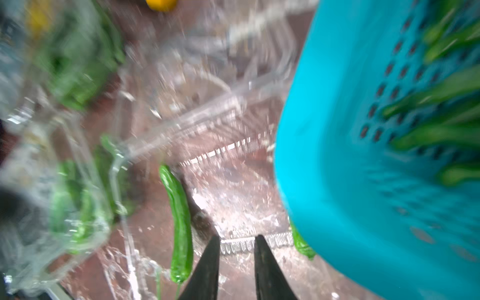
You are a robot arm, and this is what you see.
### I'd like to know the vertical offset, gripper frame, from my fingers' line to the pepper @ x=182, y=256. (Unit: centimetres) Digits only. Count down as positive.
6.7

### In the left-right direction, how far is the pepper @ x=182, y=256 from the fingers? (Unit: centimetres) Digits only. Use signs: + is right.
-5.0

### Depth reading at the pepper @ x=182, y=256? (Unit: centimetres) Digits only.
15.7

